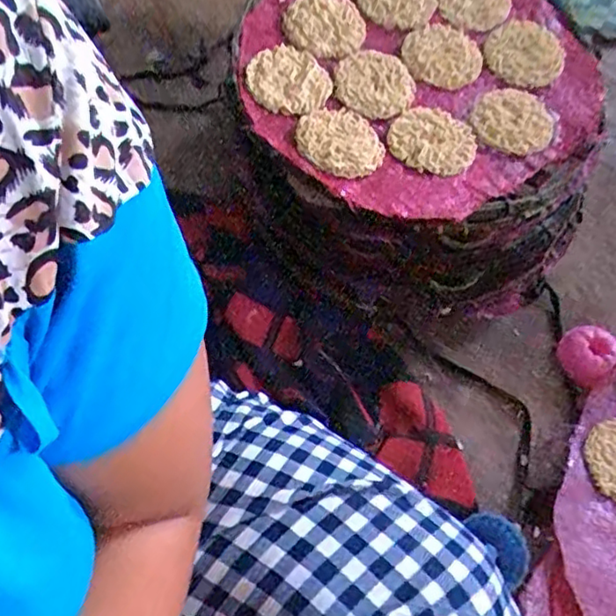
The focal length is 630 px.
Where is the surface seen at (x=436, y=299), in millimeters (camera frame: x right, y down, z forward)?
(128, -8, 627)

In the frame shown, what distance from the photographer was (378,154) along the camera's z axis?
0.538 meters

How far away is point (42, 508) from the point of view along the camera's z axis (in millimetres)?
232

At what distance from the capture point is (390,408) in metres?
0.608

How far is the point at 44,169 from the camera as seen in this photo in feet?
0.595

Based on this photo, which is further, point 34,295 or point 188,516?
point 188,516

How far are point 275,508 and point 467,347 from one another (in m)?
0.330

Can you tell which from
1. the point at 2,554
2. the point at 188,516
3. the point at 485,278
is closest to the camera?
the point at 2,554

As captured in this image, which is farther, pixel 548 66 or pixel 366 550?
pixel 548 66

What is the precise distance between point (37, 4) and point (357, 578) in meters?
0.317

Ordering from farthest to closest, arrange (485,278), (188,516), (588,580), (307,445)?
(485,278) → (588,580) → (307,445) → (188,516)

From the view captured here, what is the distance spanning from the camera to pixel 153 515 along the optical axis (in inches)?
12.82

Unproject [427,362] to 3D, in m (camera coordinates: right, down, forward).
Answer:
(0.120, 0.054, 0.634)

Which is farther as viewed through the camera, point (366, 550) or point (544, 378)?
point (544, 378)

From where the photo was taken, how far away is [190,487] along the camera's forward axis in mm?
333

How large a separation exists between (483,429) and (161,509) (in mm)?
372

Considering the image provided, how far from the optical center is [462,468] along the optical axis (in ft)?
1.936

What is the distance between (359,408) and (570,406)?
0.205 metres

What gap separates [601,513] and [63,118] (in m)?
0.561

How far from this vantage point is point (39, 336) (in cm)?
20.6

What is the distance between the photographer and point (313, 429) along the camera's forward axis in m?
0.449

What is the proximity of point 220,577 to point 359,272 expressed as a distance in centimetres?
31.6

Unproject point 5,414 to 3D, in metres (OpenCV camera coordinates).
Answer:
(-0.097, 0.034, 0.203)
